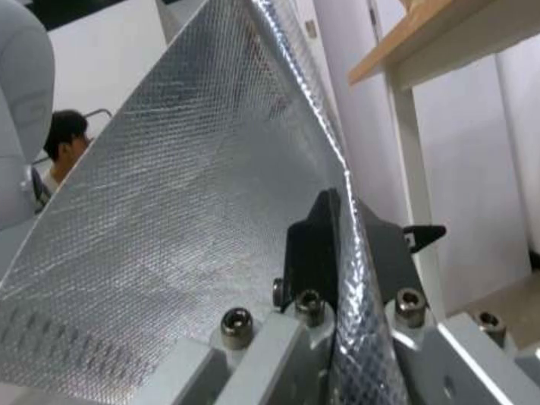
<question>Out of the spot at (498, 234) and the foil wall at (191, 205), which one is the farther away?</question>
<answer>The spot at (498, 234)</answer>
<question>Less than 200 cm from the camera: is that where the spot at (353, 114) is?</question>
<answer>Yes</answer>
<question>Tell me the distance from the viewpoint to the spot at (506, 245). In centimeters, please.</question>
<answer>127.3 cm</answer>
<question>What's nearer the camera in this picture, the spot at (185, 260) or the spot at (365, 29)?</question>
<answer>The spot at (185, 260)</answer>
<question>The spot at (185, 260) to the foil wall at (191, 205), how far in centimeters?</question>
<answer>2.0 cm</answer>
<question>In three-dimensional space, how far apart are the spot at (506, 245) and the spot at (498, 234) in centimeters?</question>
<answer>4.5 cm</answer>
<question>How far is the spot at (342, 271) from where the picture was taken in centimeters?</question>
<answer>10.7 cm</answer>
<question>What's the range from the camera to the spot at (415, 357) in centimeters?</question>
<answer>8.9 cm</answer>
